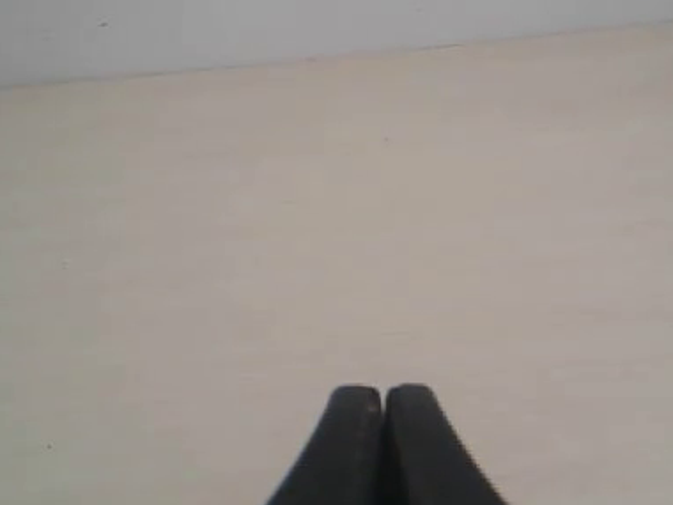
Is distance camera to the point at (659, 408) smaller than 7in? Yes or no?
no
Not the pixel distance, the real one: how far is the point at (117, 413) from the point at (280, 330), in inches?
approximately 3.3in
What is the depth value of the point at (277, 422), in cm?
approximately 38.0cm
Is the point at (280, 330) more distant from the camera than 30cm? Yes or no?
yes
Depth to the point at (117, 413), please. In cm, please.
approximately 38.7cm
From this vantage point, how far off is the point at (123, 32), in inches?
approximately 26.9in
